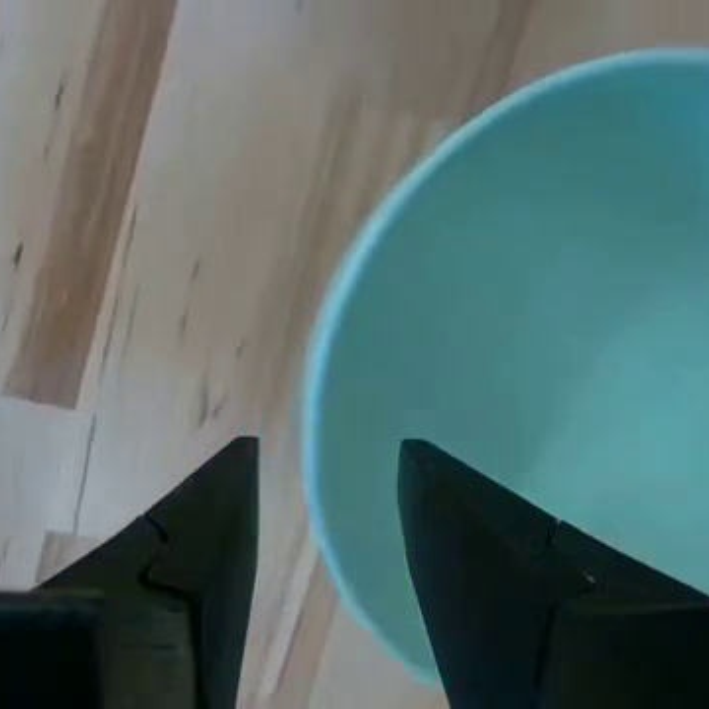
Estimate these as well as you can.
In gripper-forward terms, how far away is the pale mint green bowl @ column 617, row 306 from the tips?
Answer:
9.7 centimeters or so.
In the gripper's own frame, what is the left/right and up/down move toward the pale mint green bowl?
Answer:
About 9.5 centimeters right and 0.3 centimeters up.
